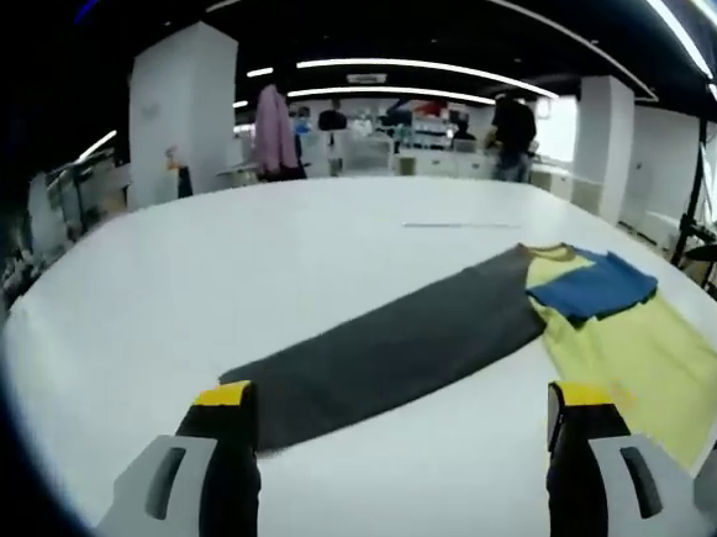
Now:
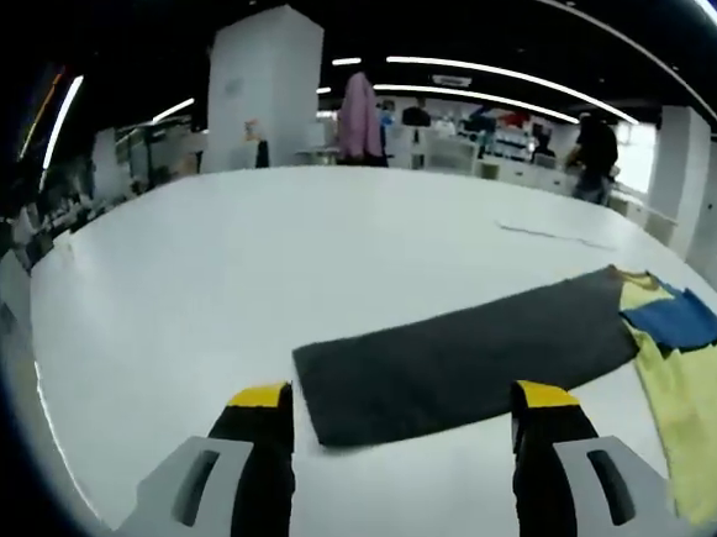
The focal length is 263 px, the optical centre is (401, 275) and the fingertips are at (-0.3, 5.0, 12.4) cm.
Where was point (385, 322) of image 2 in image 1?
[298, 336]
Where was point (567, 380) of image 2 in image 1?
[464, 368]
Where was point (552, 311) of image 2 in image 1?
[451, 302]
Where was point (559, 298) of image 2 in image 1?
[459, 287]
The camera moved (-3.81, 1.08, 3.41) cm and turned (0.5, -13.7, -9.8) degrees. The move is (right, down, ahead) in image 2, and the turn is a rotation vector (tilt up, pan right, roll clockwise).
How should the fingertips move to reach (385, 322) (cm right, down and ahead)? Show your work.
Same point in image 1: (298, 336)
Lens distortion: too large to triangulate
Estimated depth ≈ 21.9 cm
Right of the camera = (x - centre x) * depth / focal length = (385 - 401) * 21.9 / 263 = -1.3 cm
Down from the camera = (y - centre y) * depth / focal length = (322 - 275) * 21.9 / 263 = 3.9 cm
From the fingertips = (right, down, depth) - fingertips = (-1.3, 3.9, 21.9) - (-0.3, 5.0, 12.4) = (-1.0, -1.1, 9.5) cm
Between the fingers? no
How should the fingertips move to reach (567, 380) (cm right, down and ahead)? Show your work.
Same point in image 1: (464, 368)
Lens distortion: too large to triangulate
Estimated depth ≈ 16.5 cm
Right of the camera ≈ 13.1 cm
Down from the camera ≈ 8.4 cm
From the fingertips = (right, down, depth) - fingertips = (13.1, 8.4, 16.5) - (-0.3, 5.0, 12.4) = (13.4, 3.4, 4.1) cm
Between the fingers? no
